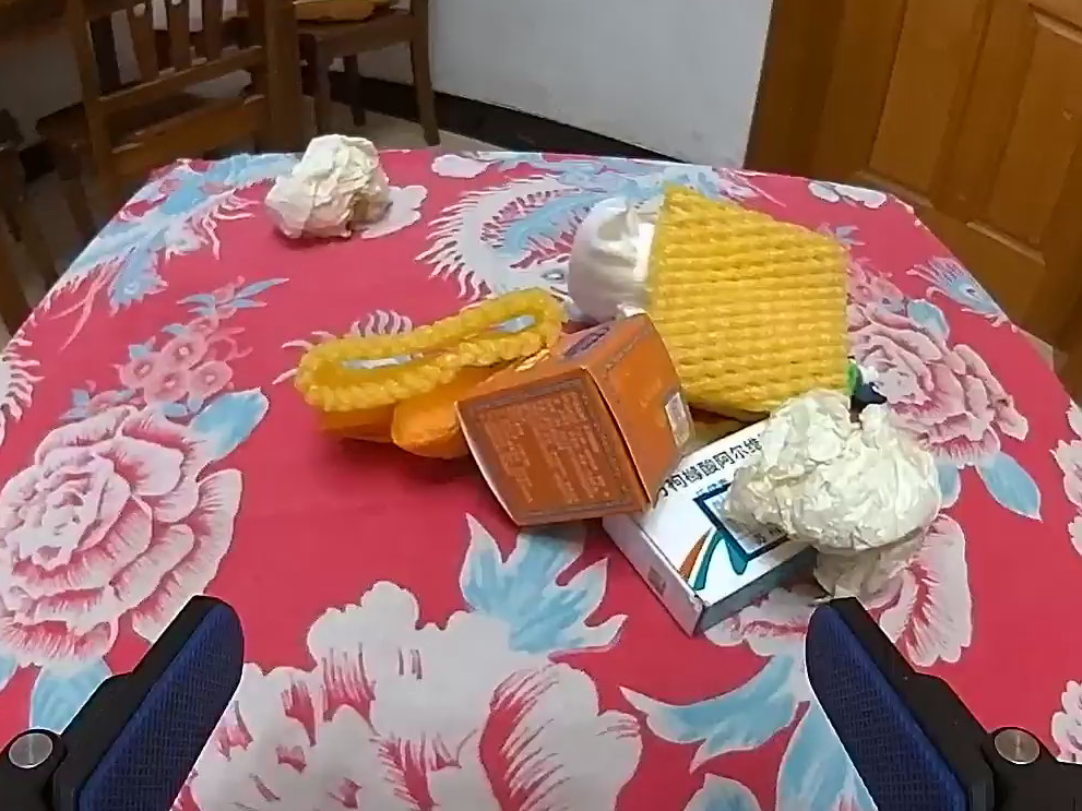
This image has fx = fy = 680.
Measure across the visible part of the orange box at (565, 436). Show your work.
Real span ≈ 6.5 cm
Endpoints: (479, 465), (684, 397)
Apparent span = √((684 − 479)² + (465 − 397)²) = 216 px
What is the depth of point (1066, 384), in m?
1.163
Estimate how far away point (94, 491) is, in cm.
21.2
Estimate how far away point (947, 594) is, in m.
0.196
